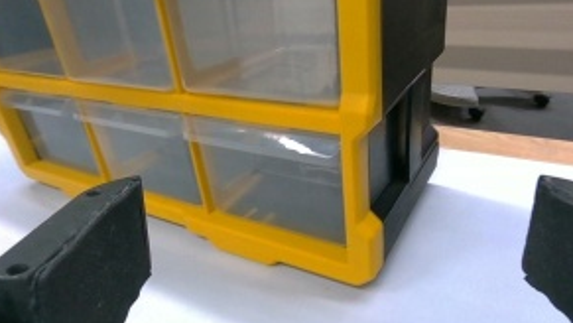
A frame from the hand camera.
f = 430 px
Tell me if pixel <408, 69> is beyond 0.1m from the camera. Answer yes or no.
Yes
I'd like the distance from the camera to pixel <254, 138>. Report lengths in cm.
Roughly 25cm
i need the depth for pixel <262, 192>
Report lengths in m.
Roughly 0.29m
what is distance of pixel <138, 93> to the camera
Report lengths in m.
Roughly 0.29m
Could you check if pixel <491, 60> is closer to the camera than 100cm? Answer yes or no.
No
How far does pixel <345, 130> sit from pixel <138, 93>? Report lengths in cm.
Roughly 15cm
